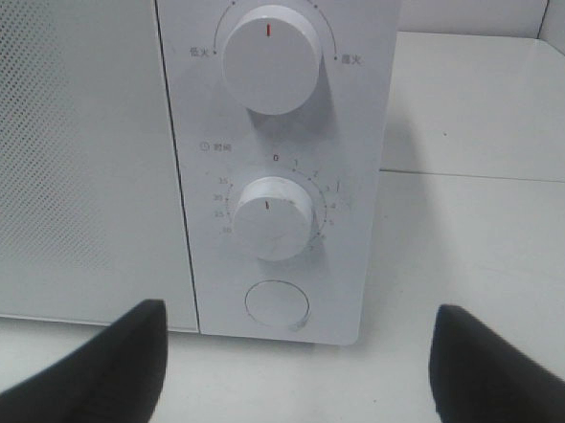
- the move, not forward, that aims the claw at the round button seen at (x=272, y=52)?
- 10 mm to the left, then 64 mm up
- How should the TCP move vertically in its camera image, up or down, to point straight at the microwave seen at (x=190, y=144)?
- up
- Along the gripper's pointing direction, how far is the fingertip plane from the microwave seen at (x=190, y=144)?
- 111 mm
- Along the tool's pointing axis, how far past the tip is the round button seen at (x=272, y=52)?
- 83 mm
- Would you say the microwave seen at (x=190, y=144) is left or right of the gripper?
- left
